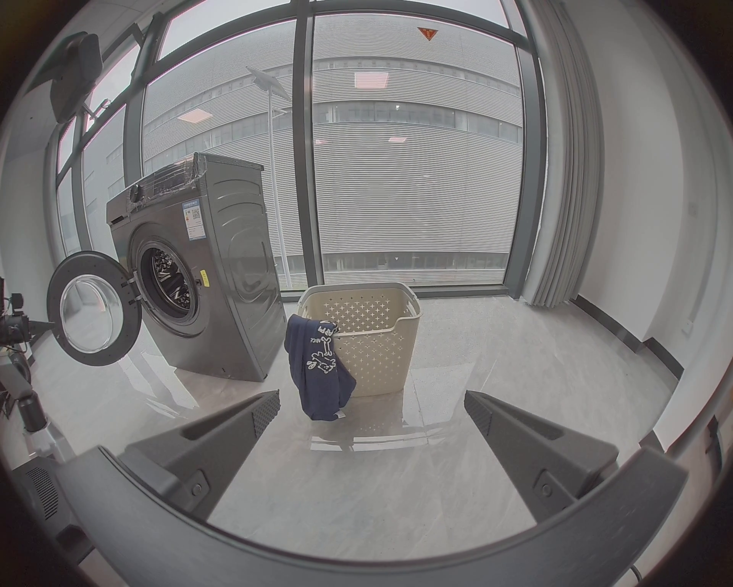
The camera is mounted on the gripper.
**Which sits closer to the camera, the spot at pixel column 268, row 456 or the spot at pixel column 251, row 237, in this frame?**
The spot at pixel column 268, row 456 is the nearer one.

**The spot at pixel column 372, row 386 is how far from the camera?**
65.5cm.

**Compute the depth of the spot at pixel column 390, row 162 in camera coordinates.**
I'd estimate 104.7cm.

**Distance from camera to the spot at pixel column 470, row 200: does it exceed 60cm? (yes/no)**
yes

**Depth of the spot at pixel column 491, row 263 from the viewer?**
Close to 135.8cm.

